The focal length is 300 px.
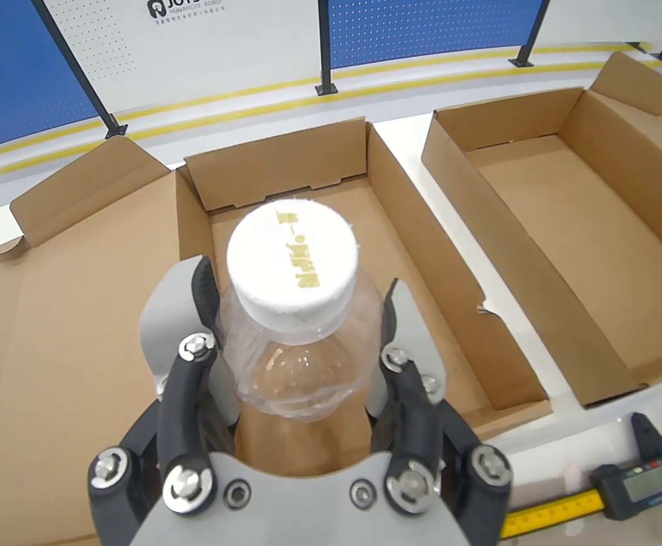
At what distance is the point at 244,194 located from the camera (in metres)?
0.34

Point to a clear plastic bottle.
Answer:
(292, 266)

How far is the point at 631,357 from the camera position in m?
0.26

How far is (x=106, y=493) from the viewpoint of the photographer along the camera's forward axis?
0.189 ft

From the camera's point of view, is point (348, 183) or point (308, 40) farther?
point (308, 40)

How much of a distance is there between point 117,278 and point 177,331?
20.9 centimetres

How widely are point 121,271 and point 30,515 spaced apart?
194 millimetres

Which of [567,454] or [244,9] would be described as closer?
[567,454]

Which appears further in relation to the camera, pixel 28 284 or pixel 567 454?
pixel 28 284

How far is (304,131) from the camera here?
1.053 ft

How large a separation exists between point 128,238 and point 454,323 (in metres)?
0.31

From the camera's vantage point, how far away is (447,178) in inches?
13.79

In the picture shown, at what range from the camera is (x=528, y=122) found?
1.295 feet

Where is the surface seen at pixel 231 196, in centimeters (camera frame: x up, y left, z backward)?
(9.0, 11.6, -34.2)

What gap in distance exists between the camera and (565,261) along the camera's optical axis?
31.1 centimetres

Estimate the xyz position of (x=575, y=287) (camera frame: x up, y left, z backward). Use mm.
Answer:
(-14, -241, -296)

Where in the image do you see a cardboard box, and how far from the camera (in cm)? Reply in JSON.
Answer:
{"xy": [566, 217], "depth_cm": 34.2}

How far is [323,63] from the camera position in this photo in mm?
1980

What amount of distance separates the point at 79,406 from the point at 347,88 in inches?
94.81
